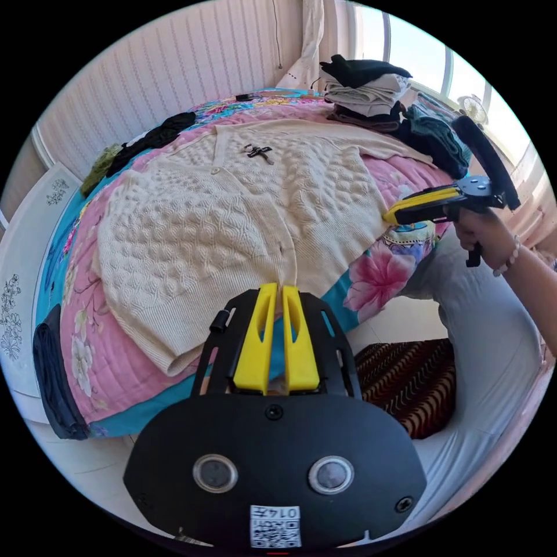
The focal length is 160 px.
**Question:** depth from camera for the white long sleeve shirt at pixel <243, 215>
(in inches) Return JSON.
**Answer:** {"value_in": 7.7}

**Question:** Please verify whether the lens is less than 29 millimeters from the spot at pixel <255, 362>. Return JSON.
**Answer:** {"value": false}

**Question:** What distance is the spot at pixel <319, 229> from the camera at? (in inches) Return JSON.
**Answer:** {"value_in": 7.4}

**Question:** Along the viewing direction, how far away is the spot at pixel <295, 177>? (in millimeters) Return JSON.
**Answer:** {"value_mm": 218}

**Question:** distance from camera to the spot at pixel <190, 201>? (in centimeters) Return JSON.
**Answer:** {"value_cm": 20.0}

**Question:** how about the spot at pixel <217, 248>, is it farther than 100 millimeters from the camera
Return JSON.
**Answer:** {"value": true}

